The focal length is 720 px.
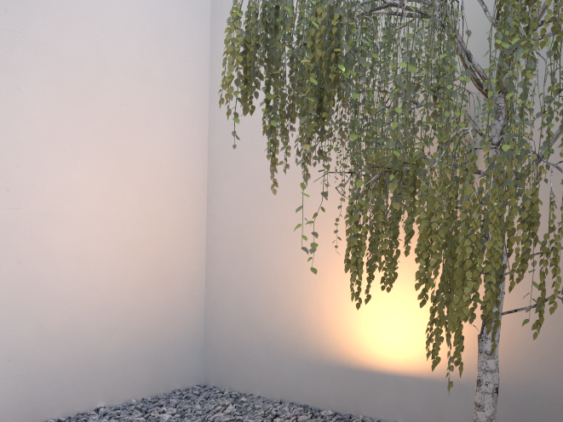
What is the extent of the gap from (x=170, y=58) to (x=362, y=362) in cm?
224

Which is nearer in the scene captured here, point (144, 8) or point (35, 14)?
point (35, 14)

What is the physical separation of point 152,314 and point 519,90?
8.49ft

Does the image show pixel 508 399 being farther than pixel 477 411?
Yes

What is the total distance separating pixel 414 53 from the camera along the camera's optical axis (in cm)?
284

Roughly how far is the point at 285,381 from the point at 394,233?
233cm

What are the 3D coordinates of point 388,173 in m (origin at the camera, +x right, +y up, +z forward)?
(0.36, 0.13, 2.46)

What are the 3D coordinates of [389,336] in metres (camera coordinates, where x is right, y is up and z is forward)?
(0.62, -0.71, 4.02)

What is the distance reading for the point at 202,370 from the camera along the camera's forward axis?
16.4ft

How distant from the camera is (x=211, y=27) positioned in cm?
501

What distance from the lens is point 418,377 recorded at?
3879 millimetres

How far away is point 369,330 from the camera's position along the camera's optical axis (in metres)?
4.11

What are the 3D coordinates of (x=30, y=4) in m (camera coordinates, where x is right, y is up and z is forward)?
(-1.25, 1.02, 4.12)

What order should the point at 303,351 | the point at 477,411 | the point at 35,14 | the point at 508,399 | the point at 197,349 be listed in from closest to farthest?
the point at 477,411, the point at 508,399, the point at 35,14, the point at 303,351, the point at 197,349

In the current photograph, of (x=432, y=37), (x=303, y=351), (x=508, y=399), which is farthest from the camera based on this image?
(x=303, y=351)

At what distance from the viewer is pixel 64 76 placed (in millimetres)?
4253

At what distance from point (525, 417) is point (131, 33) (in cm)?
316

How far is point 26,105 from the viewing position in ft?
13.4

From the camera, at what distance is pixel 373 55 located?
8.91 feet

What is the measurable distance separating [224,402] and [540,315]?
279 cm

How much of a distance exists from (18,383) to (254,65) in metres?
2.36

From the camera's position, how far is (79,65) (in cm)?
432

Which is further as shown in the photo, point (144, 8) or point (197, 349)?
point (197, 349)
